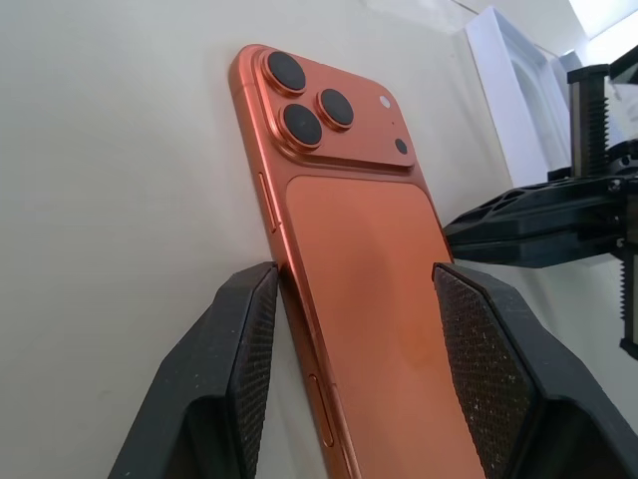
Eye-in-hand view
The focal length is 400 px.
Operator: Tell me how far into the scene pixel (55, 284) sits, measured from the camera. [meters] Leave out the unit.
Robot: 0.077
Operator: Tell me how far into the scene pixel (375, 238) sits, measured from the camera. [meters] Leave out the unit.
Robot: 0.131
Operator: Tell me how far into the scene pixel (158, 56) sits, measured from the camera. [meters] Leave out the unit.
Robot: 0.109
Operator: Tell me how far into the scene pixel (28, 15) sits, measured from the camera. [meters] Leave out the unit.
Robot: 0.089
Operator: Tell me how far into the scene pixel (342, 364) sits, measured from the camera. [meters] Leave out the unit.
Robot: 0.099
Operator: Tell me how far into the scene pixel (518, 298) sits, measured from the camera. [meters] Leave out the unit.
Robot: 0.074
Operator: camera to pixel (520, 117) distance pls
[meters] Leave out the unit.
Robot: 0.250
